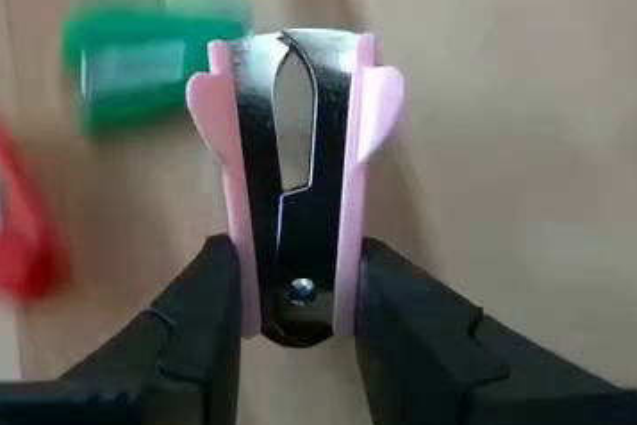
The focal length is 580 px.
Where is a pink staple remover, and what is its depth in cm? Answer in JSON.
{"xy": [295, 225], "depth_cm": 10.0}
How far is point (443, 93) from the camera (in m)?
0.133
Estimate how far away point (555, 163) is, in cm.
12.9
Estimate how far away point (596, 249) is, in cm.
12.4
